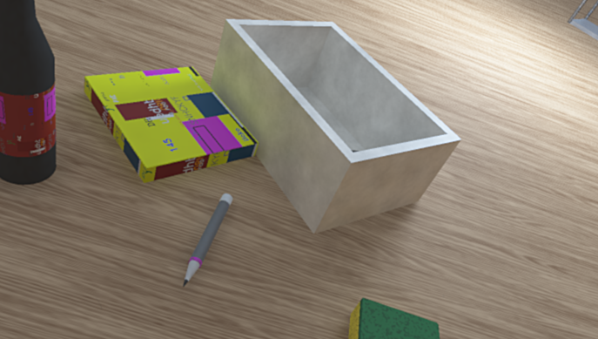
Nearer to camera: point (576, 170), or point (216, 78)? -> point (216, 78)
Which one is closer up, the box seen at (168, 121) or the marker seen at (208, 236)? -> marker
what depth is point (33, 176) at
Give it in inches. -> 19.5
What is the depth value of point (272, 77)? Give it in inches. -> 23.5
